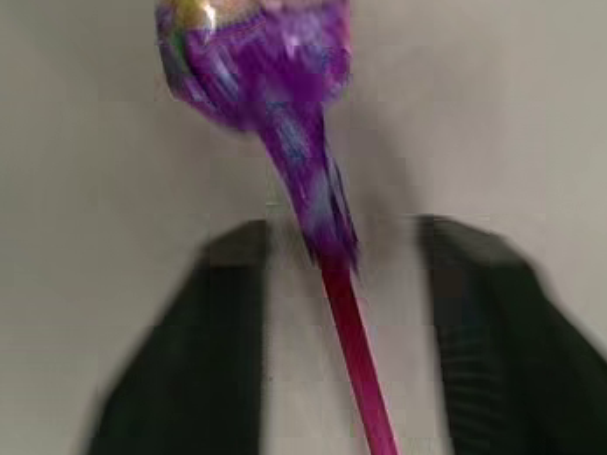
For this image, determine the depth of the purple stick at x=272, y=55. 3.2 in
How long would a straight line from the spot at x=289, y=107 to the purple stick at x=272, y=55 be? 0.3 in
Determine the distance from the spot at x=366, y=349 to the spot at x=369, y=433. 0.5 in
Estimate depth: the spot at x=378, y=412. 3.8 in
Give the depth of the spot at x=380, y=158 relative to the camera. 4.0 in
How far does the camera sit from the spot at x=369, y=433? 3.8 in
Estimate the camera's range to the spot at x=366, y=349. 3.8 in
Tell me the distance between the spot at x=378, y=412 and the spot at x=329, y=175. 1.3 in
